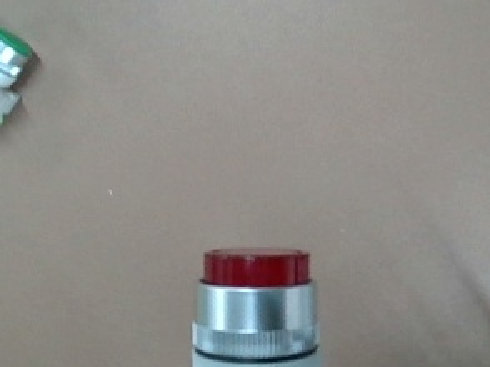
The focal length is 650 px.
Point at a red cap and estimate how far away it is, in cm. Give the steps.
Position in the image: (229, 266)
Edges: (205, 268), (309, 268)
Apparent size = 309 - 205 = 104 px
Actual size ~ 2.2 cm
Depth = focal length * actual size / apparent size = 650 * 2.2 / 104 = 13.8 cm
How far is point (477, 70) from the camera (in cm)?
39.2
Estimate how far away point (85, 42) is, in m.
0.392
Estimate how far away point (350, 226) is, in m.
0.415
